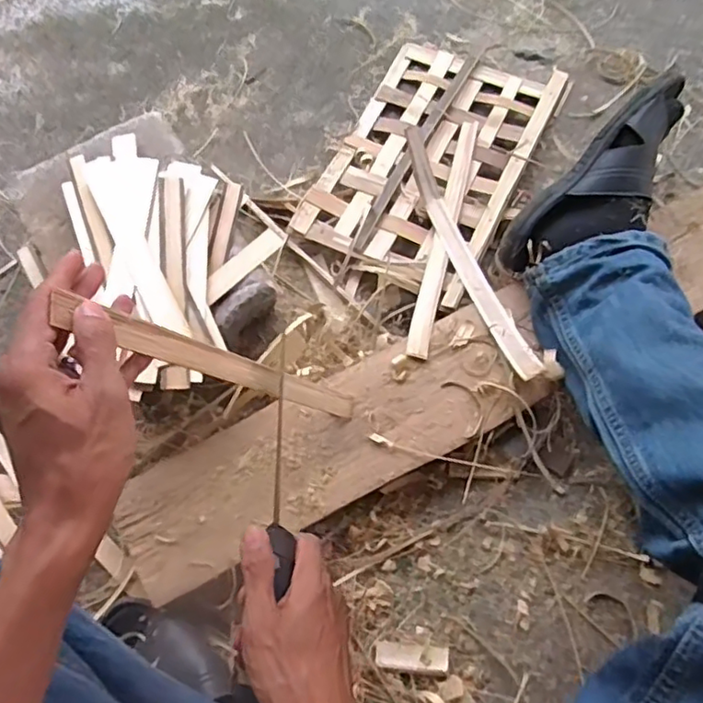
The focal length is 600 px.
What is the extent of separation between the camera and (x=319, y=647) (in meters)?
0.377

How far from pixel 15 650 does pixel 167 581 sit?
0.293 metres

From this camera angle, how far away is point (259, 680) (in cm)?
36.3

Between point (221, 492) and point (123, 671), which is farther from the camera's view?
point (221, 492)

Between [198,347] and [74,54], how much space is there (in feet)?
2.229

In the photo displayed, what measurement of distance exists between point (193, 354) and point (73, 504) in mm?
146

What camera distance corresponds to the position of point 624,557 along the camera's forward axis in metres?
0.609

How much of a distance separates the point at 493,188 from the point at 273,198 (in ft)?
0.907

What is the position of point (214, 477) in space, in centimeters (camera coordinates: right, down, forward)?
(-13.7, 12.6, 60.6)

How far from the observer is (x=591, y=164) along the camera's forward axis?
2.037 feet

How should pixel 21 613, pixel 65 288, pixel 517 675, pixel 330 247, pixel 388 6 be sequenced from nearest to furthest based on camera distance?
pixel 21 613 < pixel 65 288 < pixel 517 675 < pixel 330 247 < pixel 388 6

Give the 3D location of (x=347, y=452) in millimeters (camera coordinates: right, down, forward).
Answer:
(-4, 102, 611)

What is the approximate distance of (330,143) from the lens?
0.798m

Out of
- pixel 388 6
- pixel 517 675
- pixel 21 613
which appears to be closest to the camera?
pixel 21 613

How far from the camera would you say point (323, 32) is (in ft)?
2.829

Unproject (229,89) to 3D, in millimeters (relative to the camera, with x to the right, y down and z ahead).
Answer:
(-170, -365, 841)

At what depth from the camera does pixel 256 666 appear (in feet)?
1.199

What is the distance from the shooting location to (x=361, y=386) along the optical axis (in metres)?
0.632

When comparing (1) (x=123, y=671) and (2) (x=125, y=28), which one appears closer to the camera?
(1) (x=123, y=671)

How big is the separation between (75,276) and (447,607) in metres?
0.465

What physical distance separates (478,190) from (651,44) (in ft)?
1.148

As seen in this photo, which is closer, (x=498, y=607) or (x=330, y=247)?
(x=498, y=607)

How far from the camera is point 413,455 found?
0.605 m
